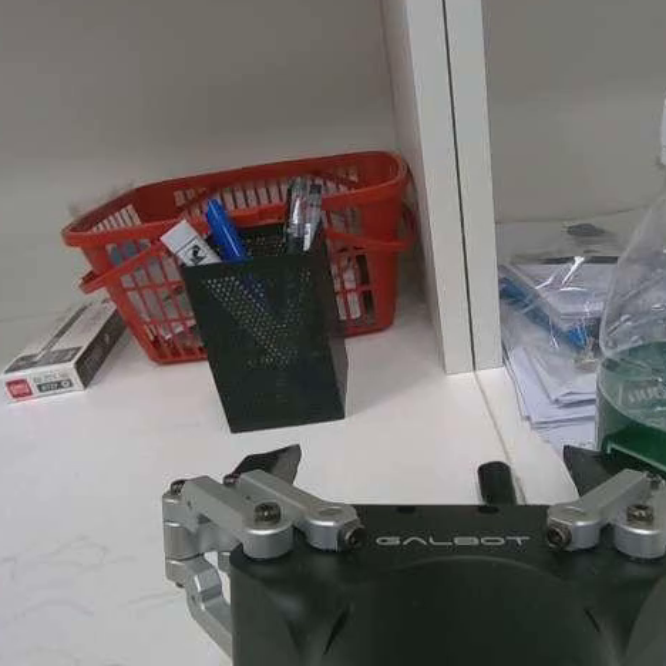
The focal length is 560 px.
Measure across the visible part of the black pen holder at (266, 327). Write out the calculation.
Physical size ~ 12.7 cm
Opposite edges: (249, 230), (284, 424)
Size in pixels = sqrt((284 - 249)**2 + (424 - 230)**2) = 197 px
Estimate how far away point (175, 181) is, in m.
0.516
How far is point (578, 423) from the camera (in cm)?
30.6
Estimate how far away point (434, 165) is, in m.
0.310
